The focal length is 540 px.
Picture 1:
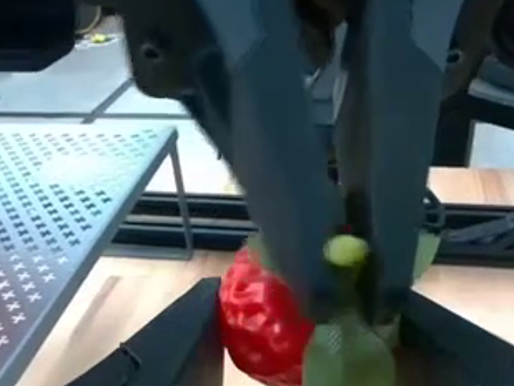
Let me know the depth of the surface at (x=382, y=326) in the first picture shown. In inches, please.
3.3 inches
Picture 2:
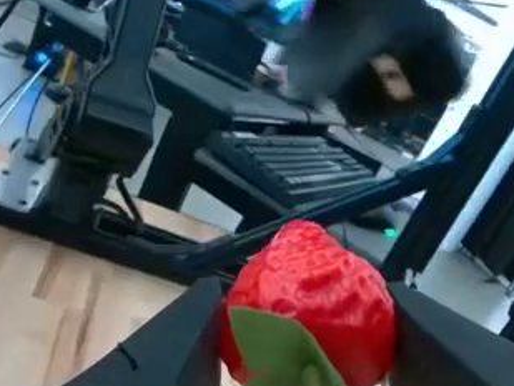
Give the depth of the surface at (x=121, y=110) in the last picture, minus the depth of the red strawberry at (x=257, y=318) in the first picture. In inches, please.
15.7 inches
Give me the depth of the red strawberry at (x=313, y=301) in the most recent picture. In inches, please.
3.3 inches
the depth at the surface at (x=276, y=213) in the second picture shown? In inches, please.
29.4 inches
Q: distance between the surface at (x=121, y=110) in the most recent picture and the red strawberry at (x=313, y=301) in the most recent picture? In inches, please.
17.1 inches
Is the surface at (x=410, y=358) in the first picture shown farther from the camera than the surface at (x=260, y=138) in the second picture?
nope
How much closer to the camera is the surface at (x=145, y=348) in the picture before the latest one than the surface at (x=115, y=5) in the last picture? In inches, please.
17.2 inches
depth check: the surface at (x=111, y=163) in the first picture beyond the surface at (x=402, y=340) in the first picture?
yep
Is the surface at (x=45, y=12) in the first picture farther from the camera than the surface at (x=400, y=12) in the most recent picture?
nope
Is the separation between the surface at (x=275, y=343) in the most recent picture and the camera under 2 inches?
nope
